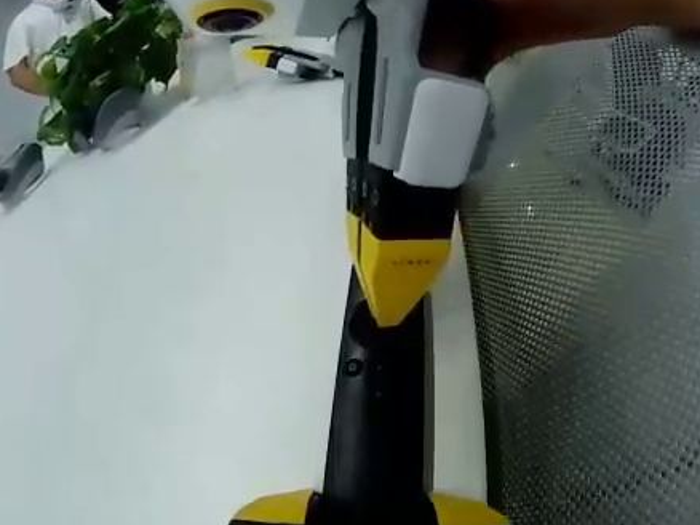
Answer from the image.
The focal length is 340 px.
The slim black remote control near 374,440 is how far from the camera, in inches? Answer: Around 4.6 inches
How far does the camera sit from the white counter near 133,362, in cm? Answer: Around 15.9 centimeters
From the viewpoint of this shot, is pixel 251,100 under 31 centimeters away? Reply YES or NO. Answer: NO
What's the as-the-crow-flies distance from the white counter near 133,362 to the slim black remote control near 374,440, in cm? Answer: Around 14.3 centimeters
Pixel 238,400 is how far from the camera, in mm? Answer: Around 142 millimeters
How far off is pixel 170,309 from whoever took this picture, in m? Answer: Around 0.183 meters
